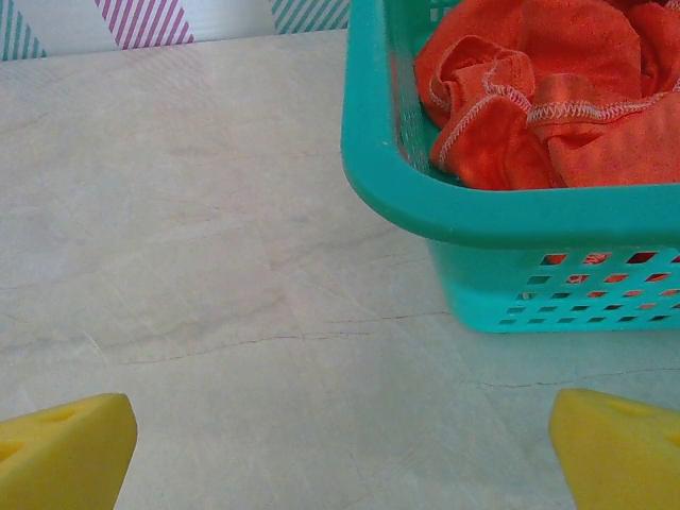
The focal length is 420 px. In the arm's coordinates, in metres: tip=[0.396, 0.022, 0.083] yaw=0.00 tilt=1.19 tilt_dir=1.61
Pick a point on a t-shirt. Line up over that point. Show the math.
T-shirt: pixel (542, 95)
Going straight down, the gripper lands at: (364, 491)
Error right in the image ~ 0.089 m
Error up in the image ~ 0.138 m
Image right, in the arm's axes = (cos(yaw), sin(yaw)) = (cos(0.00), sin(0.00)) = (1.000, 0.000)
Image up, in the arm's axes = (-sin(yaw), cos(yaw)) = (0.000, 1.000)
Move = error right * image right + error up * image up = 0.089 * (1.000, 0.000) + 0.138 * (0.000, 1.000) = (0.089, 0.138) m
Goal = tip + move = (0.396, 0.022) + (0.089, 0.138) = (0.485, 0.160) m
Length of the move = sqrt(0.089**2 + 0.138**2) = 0.164 m
Lined up already (within 0.02 m)? 0.164 >= 0.02, so no
